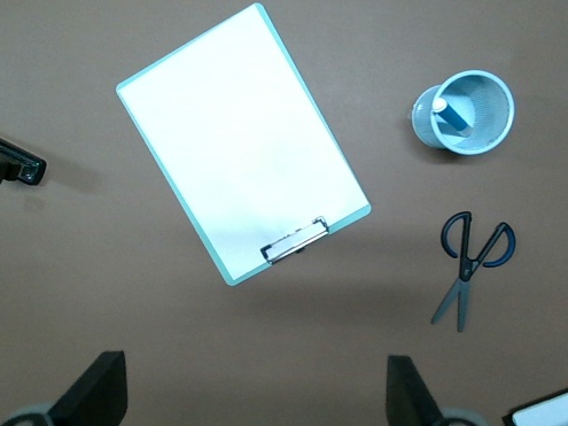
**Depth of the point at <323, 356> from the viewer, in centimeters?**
Estimated at 62.1 cm.

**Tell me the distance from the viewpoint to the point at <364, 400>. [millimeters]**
Roughly 626 mm.

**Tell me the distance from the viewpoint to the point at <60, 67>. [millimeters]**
It's 590 mm away.

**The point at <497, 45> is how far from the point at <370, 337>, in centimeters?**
It comes to 41.6 cm.

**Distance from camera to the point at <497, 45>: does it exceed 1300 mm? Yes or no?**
No.

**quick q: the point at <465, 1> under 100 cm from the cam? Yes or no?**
Yes.

